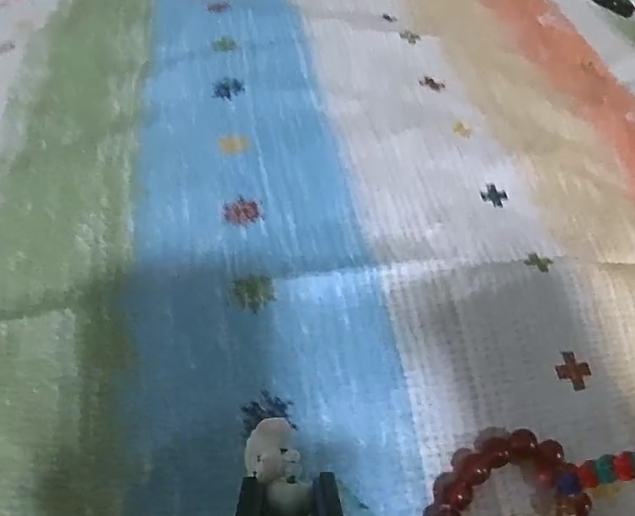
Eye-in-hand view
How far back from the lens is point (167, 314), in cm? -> About 22.8 centimetres.
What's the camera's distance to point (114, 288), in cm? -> It's 23.5 centimetres away.
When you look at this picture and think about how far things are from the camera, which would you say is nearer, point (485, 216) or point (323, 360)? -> Point (323, 360) sits closer.
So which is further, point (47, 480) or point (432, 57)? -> Point (432, 57), I'd say.
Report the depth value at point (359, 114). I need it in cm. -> It's roughly 32.6 centimetres from the lens.
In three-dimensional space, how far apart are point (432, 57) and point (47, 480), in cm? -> Approximately 38.0 centimetres.
